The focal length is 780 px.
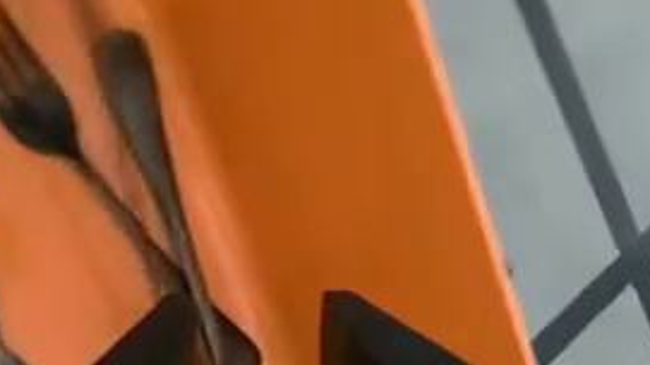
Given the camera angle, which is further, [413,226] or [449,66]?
[449,66]

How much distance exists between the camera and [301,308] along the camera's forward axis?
0.948 feet

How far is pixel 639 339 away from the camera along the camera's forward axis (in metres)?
1.837

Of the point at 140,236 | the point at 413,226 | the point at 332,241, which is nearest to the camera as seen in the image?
the point at 413,226

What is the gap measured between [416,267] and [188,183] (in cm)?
10.0

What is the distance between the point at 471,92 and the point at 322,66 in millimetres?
1347

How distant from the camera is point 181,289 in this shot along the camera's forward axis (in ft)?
0.951

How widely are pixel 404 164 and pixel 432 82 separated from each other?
28 millimetres

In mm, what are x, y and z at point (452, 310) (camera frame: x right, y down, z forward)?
(35, 37, 230)

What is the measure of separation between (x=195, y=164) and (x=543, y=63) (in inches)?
57.18

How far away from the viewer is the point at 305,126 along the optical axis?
0.246m

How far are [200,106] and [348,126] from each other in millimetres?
77

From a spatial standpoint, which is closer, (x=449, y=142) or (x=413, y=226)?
(x=449, y=142)

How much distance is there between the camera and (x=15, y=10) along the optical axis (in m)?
0.252

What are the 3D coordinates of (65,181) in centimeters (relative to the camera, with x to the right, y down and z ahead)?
(-9.2, 0.0, 26.6)

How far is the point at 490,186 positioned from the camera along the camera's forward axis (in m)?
1.576

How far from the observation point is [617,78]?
1.767 meters

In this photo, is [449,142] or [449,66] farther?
[449,66]

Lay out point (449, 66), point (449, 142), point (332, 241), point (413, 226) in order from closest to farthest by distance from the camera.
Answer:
point (449, 142), point (413, 226), point (332, 241), point (449, 66)

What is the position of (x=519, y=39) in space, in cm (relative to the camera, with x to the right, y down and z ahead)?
(36.9, -27.9, 160.6)

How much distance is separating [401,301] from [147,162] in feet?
0.341

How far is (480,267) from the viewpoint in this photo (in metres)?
0.216

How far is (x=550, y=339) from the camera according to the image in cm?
168.3
